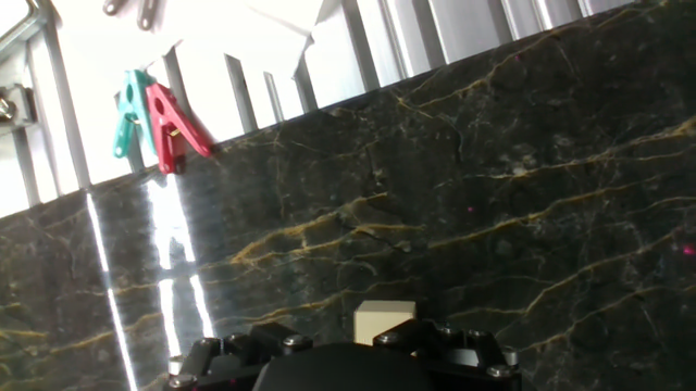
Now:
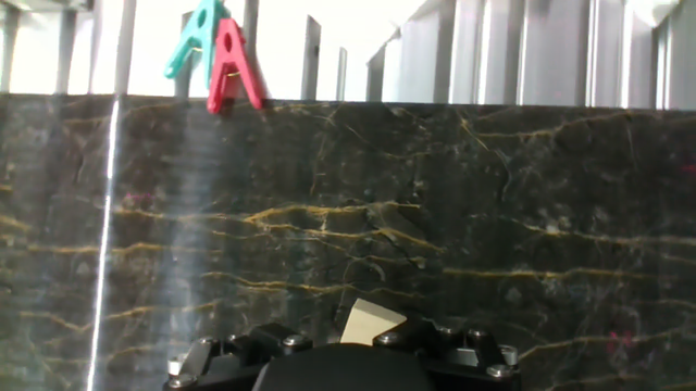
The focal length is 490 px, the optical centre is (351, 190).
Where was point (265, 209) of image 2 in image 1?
[246, 245]
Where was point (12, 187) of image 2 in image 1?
[20, 302]
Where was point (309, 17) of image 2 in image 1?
[226, 56]
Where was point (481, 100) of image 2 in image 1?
[410, 74]
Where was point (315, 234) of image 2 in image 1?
[299, 252]
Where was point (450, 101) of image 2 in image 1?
[382, 85]
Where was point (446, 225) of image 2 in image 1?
[417, 202]
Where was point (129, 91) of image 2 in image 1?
[93, 182]
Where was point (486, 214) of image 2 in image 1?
[451, 179]
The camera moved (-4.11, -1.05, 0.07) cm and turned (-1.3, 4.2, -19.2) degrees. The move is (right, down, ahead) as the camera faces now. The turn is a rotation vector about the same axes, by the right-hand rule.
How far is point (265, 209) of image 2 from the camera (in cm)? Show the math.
Same point in image 1: (246, 245)
Lens distortion: small
Corrected for the turn = (246, 245) rotated by (1.3, -4.2, 19.2) degrees = (198, 191)
Parallax in x = 198 - 265 = -67 px
Pixels from centre = 198 - 351 = -153 px
Depth = (focal length * move right - pixels from centre * move ahead) / parallax = (490 * (-4.11) - (-153) * 0.07) / (-67) = (-2013.9 - (-10.71)) / (-67) = -2003.19 / (-67) = 29.9 cm
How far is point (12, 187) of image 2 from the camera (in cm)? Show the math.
Same point in image 1: (20, 302)
Lens distortion: small
Corrected for the turn = (20, 302) rotated by (1.3, -4.2, 19.2) degrees = (-52, 169)
Parallax in x = -52 - 12 = -64 px
Pixels from centre = -52 - 351 = -403 px
Depth = (focal length * move right - pixels from centre * move ahead) / parallax = (490 * (-4.11) - (-403) * 0.07) / (-64) = (-2013.9 - (-28.21)) / (-64) = -1985.69 / (-64) = 31.0 cm
